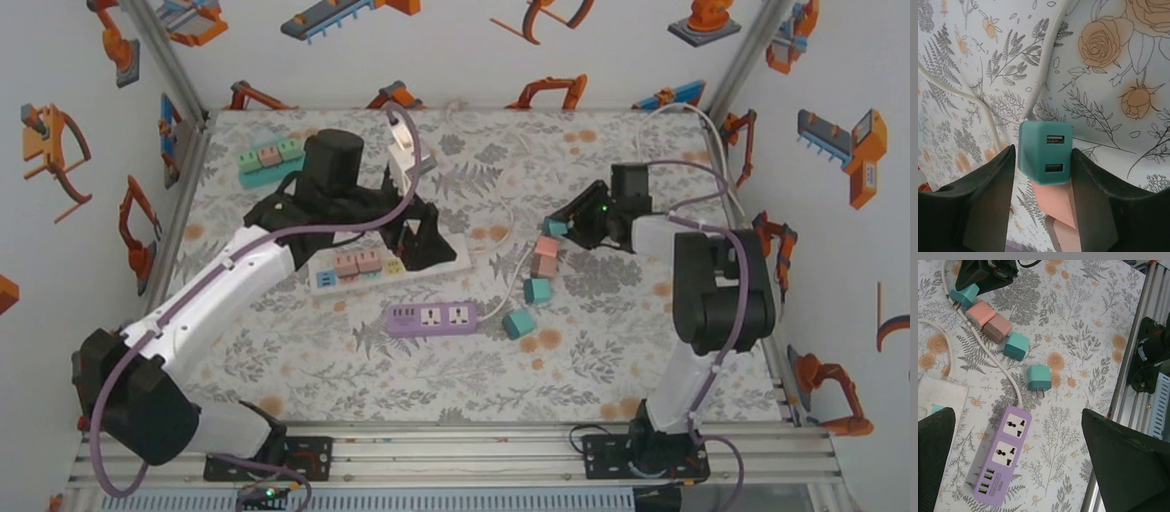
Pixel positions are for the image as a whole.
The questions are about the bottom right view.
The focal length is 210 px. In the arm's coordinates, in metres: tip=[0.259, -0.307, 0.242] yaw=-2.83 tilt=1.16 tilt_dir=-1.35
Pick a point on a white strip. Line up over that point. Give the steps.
White strip: pixel (936, 401)
Going straight down, the gripper lands at: (990, 431)
Gap right in the image ≈ -0.091 m
Gap up in the image ≈ 0.043 m
Image right, in the arm's axes = (cos(yaw), sin(yaw)) = (cos(-2.83), sin(-2.83)) = (-0.952, -0.307)
Image up, in the arm's axes = (-sin(yaw), cos(yaw)) = (0.307, -0.952)
Move = gap right * image right + gap up * image up = -0.091 * (-0.952, -0.307) + 0.043 * (0.307, -0.952) = (0.100, -0.013) m
New position = tip + move = (0.259, -0.307) + (0.100, -0.013) = (0.359, -0.320) m
Length of the move = sqrt(0.100^2 + (-0.013)^2) = 0.101 m
Already lined up (within 0.02 m)? 0.101 >= 0.02, so no
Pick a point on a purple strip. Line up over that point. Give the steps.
Purple strip: pixel (1003, 455)
Going straight down, the gripper lands at: (990, 431)
Gap right in the image ≈ 0.021 m
Gap up in the image ≈ -0.039 m
Image right, in the arm's axes = (cos(yaw), sin(yaw)) = (cos(-2.83), sin(-2.83)) = (-0.952, -0.307)
Image up, in the arm's axes = (-sin(yaw), cos(yaw)) = (0.307, -0.952)
Move = gap right * image right + gap up * image up = 0.021 * (-0.952, -0.307) + (-0.039) * (0.307, -0.952) = (-0.032, 0.031) m
New position = tip + move = (0.259, -0.307) + (-0.032, 0.031) = (0.227, -0.276) m
Length of the move = sqrt((-0.032)^2 + 0.031^2) = 0.045 m
Already lined up (within 0.02 m)? 0.045 >= 0.02, so no
